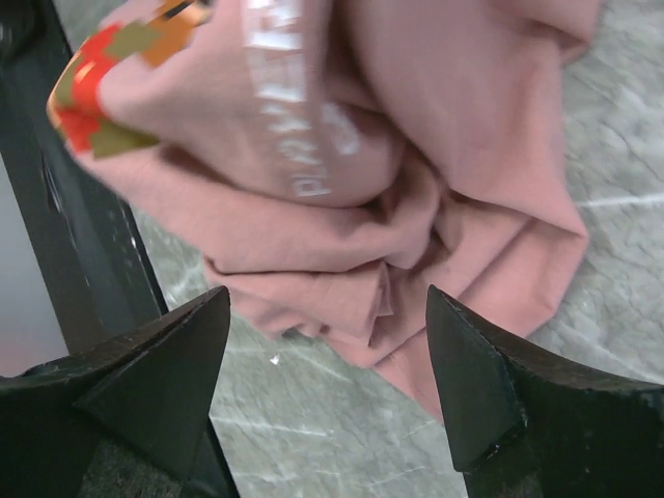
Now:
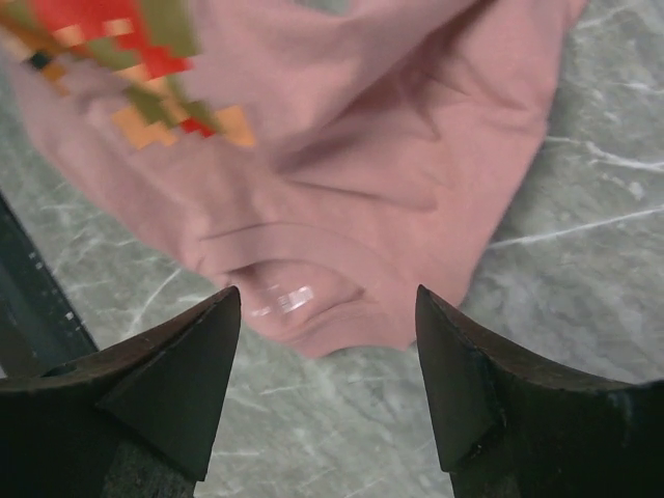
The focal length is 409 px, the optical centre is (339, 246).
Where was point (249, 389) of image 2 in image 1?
[330, 351]
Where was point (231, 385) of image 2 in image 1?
[308, 343]
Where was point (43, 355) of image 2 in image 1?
[96, 284]
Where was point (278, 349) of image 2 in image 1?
hidden
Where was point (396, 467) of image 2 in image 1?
hidden
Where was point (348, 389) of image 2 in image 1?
hidden
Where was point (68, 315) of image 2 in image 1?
[133, 242]
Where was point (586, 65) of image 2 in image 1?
out of view
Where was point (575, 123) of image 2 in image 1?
out of view
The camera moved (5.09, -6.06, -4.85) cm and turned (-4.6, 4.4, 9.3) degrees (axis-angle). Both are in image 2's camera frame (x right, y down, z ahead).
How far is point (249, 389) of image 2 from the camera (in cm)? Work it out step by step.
Same point in image 1: (330, 351)
Lens distortion: small
Without the rotation = (330, 351) rotated by (4.6, -4.4, -9.3) degrees = (313, 320)
Disparity in y = 320 - 389 = -69 px
Pixels from centre = 320 - 246 = 74 px
Depth = (focal length * move down - pixels from centre * move ahead) / disparity = (409 * (-6.06) - 74 * (-4.85)) / (-69) = (-2478.54 - (-358.9)) / (-69) = -2119.64 / (-69) = 30.7 cm
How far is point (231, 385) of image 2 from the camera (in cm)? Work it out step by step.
Same point in image 1: (308, 343)
Lens distortion: small
Without the rotation = (308, 343) rotated by (4.6, -4.4, -9.3) degrees = (290, 316)
Disparity in y = 316 - 385 = -69 px
Pixels from centre = 316 - 246 = 70 px
Depth = (focal length * move down - pixels from centre * move ahead) / disparity = (409 * (-6.06) - 70 * (-4.85)) / (-69) = (-2478.54 - (-339.5)) / (-69) = -2139.04 / (-69) = 31.0 cm
